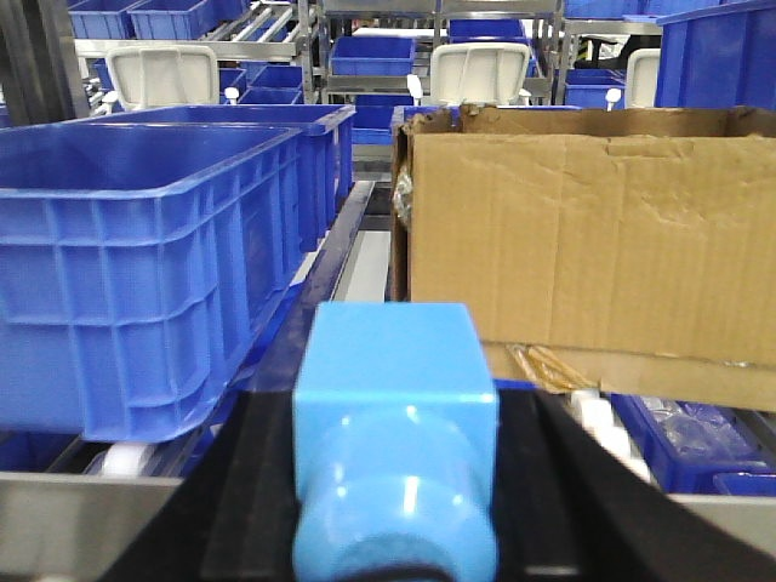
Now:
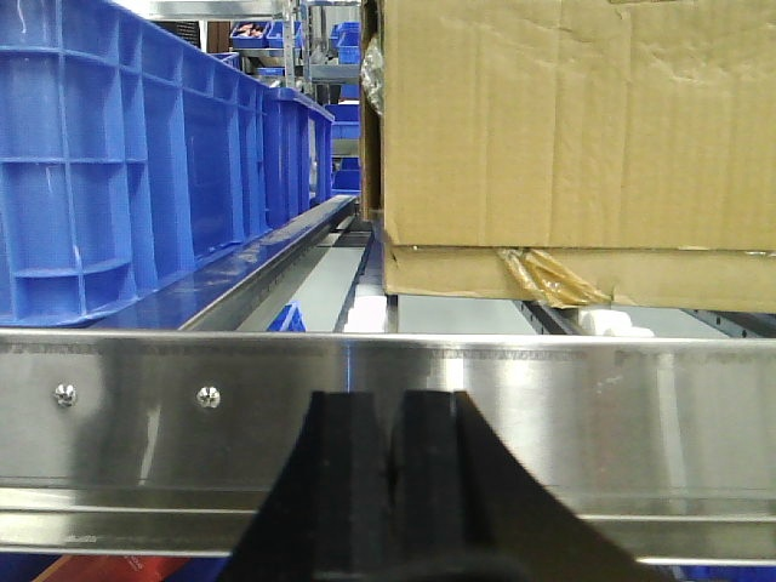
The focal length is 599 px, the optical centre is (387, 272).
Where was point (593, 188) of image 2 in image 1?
[586, 302]
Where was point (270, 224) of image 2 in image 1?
[304, 249]
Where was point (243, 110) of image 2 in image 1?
[281, 169]
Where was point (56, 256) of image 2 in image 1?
[156, 388]
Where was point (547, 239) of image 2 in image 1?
[547, 339]
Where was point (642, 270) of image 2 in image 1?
[624, 367]
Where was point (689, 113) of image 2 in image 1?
[670, 249]
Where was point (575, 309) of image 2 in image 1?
[568, 393]
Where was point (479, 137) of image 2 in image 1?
[492, 256]
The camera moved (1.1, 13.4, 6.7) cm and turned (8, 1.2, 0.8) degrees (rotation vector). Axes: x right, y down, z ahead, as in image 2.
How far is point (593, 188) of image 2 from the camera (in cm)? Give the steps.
Match in image 1: (586, 302)
Lens distortion: small
With the camera's turn undone = (586, 302) rotated by (-8, -1.2, -0.8) degrees = (576, 384)
Shift in y = 384 - 188 = 196 px
Pixels from centre = 384 - 272 = 112 px
Depth = (focal length * move down - pixels from centre * move ahead) / shift = (599 * 13.4 - 112 * 6.7) / 196 = (8026.6 - 750.4) / 196 = 7276.2 / 196 = 37.1 cm
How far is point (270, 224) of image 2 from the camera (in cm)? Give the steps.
Match in image 1: (304, 249)
Lens distortion: small
With the camera's turn undone = (304, 249) rotated by (-8, -1.2, -0.8) degrees = (291, 334)
Shift in y = 334 - 224 = 110 px
Pixels from centre = 334 - 272 = 62 px
Depth = (focal length * move down - pixels from centre * move ahead) / shift = (599 * 13.4 - 62 * 6.7) / 110 = (8026.6 - 415.4) / 110 = 7611.2 / 110 = 69.2 cm
